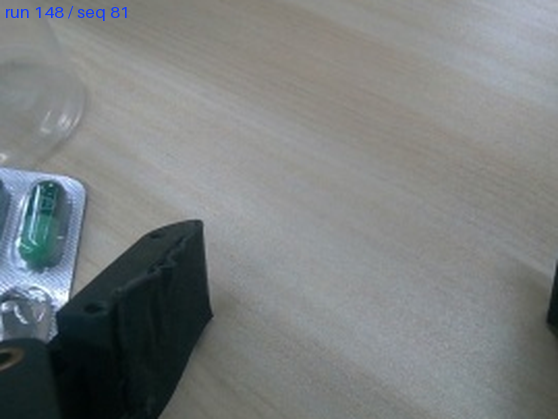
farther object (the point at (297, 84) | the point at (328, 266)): the point at (297, 84)
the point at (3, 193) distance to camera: 11.1 cm
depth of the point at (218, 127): 13.3 cm
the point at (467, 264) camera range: 10.5 cm
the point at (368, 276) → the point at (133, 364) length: 5.8 cm
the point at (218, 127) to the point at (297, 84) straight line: 2.8 cm
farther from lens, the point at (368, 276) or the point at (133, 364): the point at (368, 276)
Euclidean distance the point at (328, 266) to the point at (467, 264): 3.4 cm
